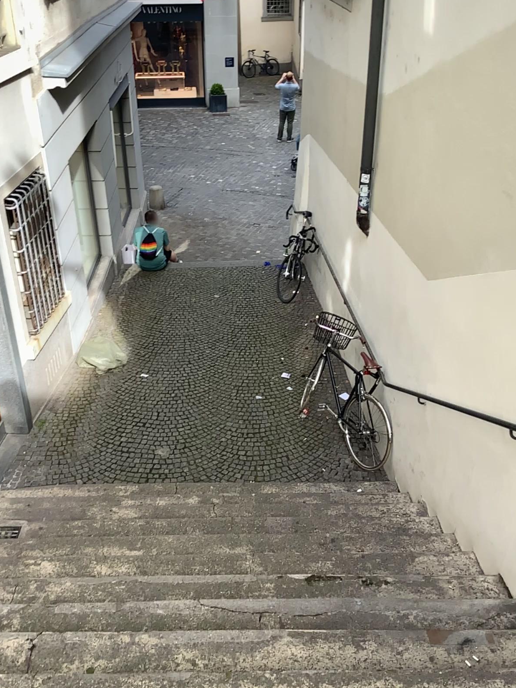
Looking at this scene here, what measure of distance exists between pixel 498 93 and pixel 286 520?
291cm

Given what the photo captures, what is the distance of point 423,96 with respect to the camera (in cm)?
474

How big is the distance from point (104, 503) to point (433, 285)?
110 inches

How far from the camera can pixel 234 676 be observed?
2.72 meters

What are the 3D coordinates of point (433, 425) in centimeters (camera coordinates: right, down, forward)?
(120, 56, 474)

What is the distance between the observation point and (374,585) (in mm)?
3603

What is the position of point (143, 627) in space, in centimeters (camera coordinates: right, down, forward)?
(-51, 127, 310)

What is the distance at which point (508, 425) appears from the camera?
3651mm

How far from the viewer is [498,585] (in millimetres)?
3651

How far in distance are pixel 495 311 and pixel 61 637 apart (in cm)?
269

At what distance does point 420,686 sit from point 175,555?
71.0 inches

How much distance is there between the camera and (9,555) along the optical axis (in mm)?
4014

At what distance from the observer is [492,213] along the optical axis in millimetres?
3755

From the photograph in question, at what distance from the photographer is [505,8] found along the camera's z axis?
3.45m

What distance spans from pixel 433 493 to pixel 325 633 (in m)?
2.01

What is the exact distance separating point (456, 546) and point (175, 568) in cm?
176

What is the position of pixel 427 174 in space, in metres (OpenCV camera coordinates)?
(1.16, -1.17, 4.79)

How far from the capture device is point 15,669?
269 centimetres
